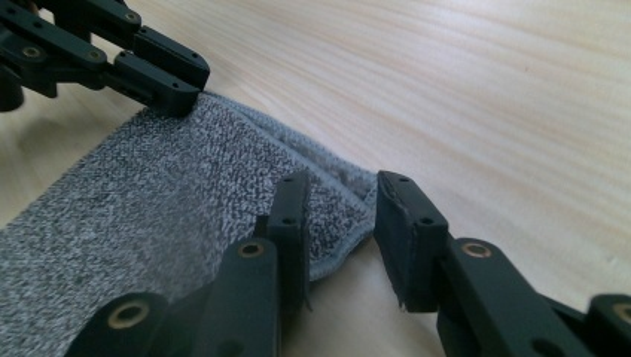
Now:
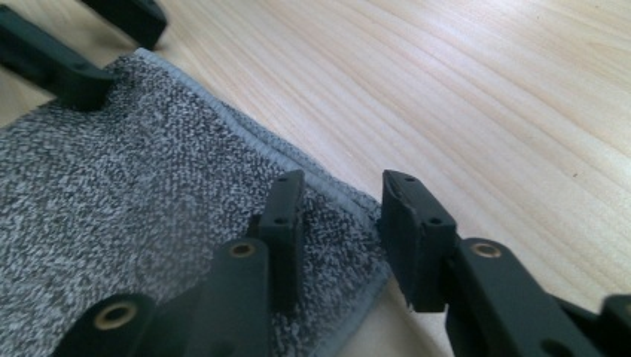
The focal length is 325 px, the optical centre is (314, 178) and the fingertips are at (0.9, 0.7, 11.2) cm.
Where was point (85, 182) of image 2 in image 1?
[151, 176]
